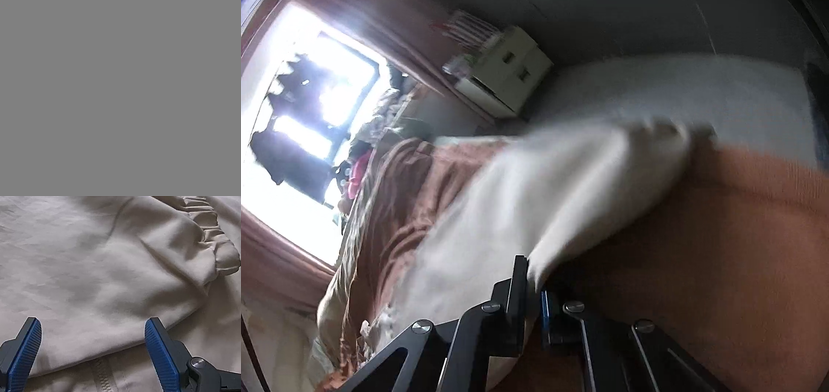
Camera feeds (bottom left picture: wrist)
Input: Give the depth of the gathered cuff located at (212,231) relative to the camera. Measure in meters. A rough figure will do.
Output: ~0.18 meters
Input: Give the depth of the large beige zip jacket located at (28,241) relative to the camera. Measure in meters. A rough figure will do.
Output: ~0.16 meters
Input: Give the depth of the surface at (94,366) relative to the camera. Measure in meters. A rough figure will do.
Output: ~0.13 meters
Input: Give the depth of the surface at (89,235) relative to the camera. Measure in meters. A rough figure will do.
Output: ~0.17 meters
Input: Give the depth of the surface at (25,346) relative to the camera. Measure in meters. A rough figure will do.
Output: ~0.09 meters
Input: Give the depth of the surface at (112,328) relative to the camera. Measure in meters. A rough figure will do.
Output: ~0.14 meters
